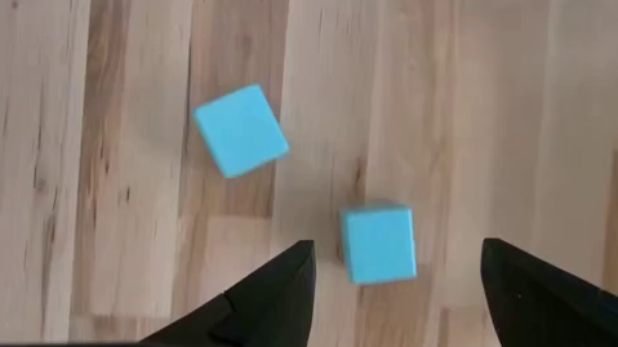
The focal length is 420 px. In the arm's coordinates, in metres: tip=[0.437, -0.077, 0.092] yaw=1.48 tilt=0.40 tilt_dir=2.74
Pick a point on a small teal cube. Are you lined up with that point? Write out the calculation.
Small teal cube: at (236, 123)
Going straight down, the gripper lands at: (368, 231)
Error right in the picture ≈ -0.054 m
Error up in the picture ≈ 0.044 m
Picture right, in the arm's axes = (cos(yaw), sin(yaw)) = (cos(1.48), sin(1.48)) = (0.091, 0.996)
Picture up, in the arm's axes = (-sin(yaw), cos(yaw)) = (-0.996, 0.091)
Move = error right × picture right + error up × picture up = -0.054 × (0.091, 0.996) + 0.044 × (-0.996, 0.091) = (-0.049, -0.050) m
Goal = tip + move = (0.437, -0.077) + (-0.049, -0.050) = (0.388, -0.127) m
Length of the move = √((-0.049)² + (-0.050)²) = 0.070 m
Lined up (within 0.02 m)? 0.070 ≥ 0.02, so no
